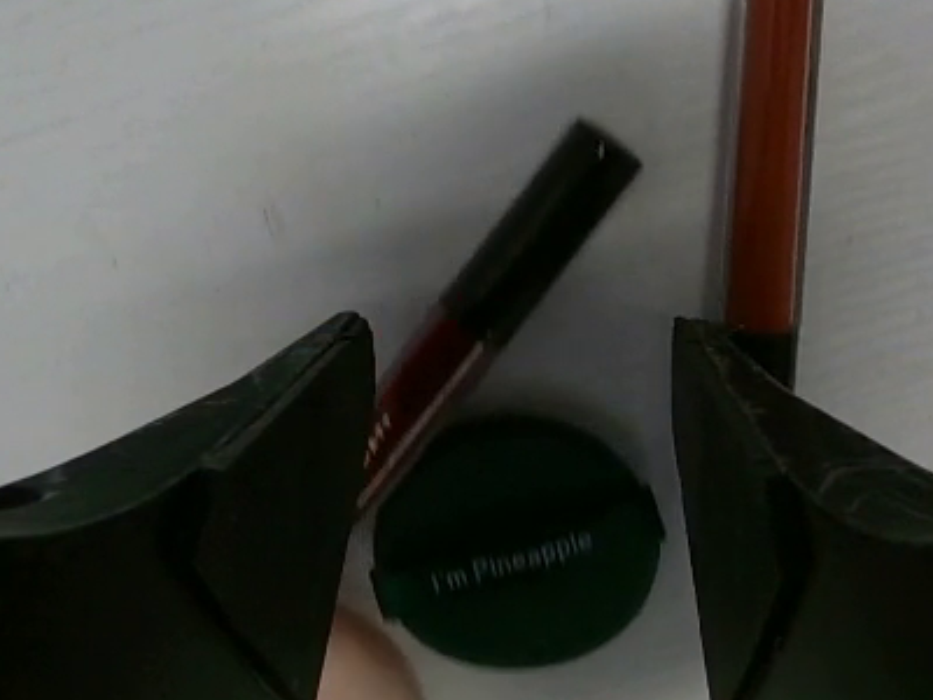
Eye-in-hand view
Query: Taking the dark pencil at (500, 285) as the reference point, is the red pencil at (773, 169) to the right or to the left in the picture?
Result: right
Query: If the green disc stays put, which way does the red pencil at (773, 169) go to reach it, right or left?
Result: left
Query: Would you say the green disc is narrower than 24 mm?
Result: no
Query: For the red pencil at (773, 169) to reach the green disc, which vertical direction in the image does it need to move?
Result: down
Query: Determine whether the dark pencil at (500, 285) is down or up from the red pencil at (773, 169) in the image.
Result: down
